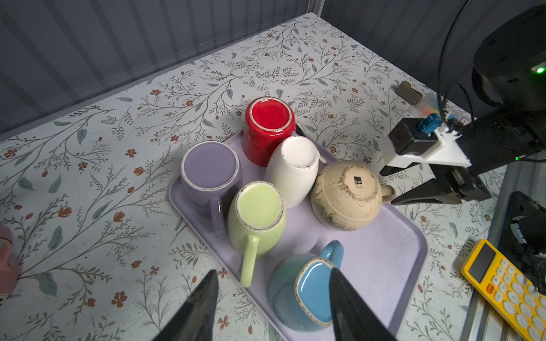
- If someone looks at this photo as it is, which side, right or left, should they search for the lavender tray @ (385, 249)?
Options: right | left
- right
- Suppose the lavender tray @ (385, 249) gets bumped rightward in the photo. Does that move it toward the centre?
Options: no | yes
- no
